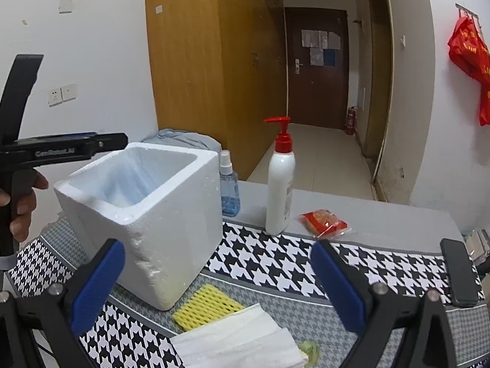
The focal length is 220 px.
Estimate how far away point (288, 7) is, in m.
2.733
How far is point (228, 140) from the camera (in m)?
1.541
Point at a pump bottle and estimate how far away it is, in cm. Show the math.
Location: (281, 180)
Edge pixels: (267, 175), (294, 174)
Apparent size = √((294 - 267)² + (175 - 174)²) = 27 px
True size ≈ 4.2 cm
Distance from the camera = focal length · true size / apparent size = 220 · 4.2 / 27 = 34.2 cm
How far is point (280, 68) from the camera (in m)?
2.834
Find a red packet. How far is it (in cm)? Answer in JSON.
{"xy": [324, 220], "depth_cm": 35.9}
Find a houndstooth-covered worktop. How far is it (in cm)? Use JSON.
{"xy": [290, 267], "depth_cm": 30.8}
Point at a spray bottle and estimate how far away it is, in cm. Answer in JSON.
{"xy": [228, 184], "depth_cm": 40.8}
